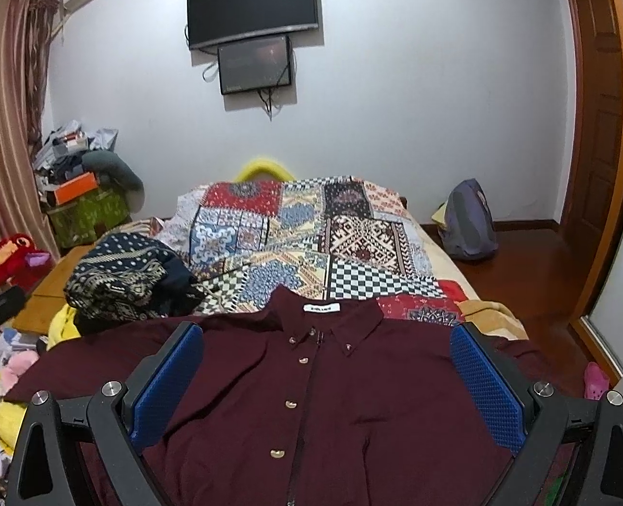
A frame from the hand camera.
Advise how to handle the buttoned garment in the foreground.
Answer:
Pinch the fabric gently away from the buttons and lift it slowly so it doesn't bunch up or snag.
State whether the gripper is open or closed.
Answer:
Open, with jaws wide apart.
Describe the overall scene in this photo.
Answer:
This is a lived-in bedroom with pale walls, a reddish-brown floor and a wooden door on the right. A garment is spread out in the foreground over a bed with a patterned cover, with piles of clothes and belongings to the left. A screen is mounted on the far wall, and a grey bag sits on the floor near the door.
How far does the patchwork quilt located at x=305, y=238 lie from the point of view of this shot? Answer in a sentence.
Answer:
Seen from the camera, the patchwork quilt located at x=305, y=238 lies at a depth of 0.757 m.
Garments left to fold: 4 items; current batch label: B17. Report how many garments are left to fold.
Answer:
There are 4 items left to fold.
